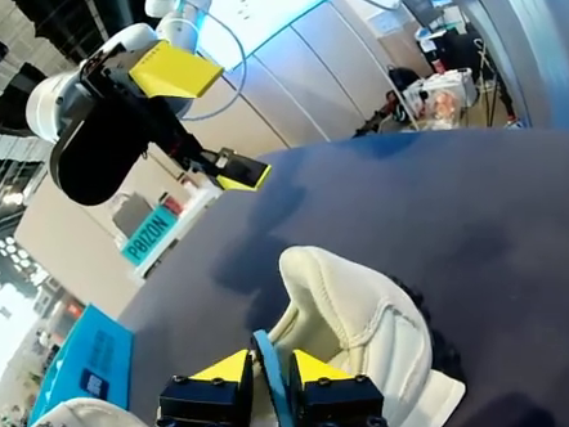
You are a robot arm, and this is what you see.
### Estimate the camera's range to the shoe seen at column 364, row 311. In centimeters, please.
Approximately 8.9 cm

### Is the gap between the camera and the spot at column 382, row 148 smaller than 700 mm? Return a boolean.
True

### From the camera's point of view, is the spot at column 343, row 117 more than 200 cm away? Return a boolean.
True

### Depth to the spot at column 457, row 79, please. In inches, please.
Approximately 61.3 in

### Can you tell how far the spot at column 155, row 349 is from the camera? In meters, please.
Approximately 0.414 m

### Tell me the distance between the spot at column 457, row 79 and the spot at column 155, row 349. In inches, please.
Approximately 90.8 in

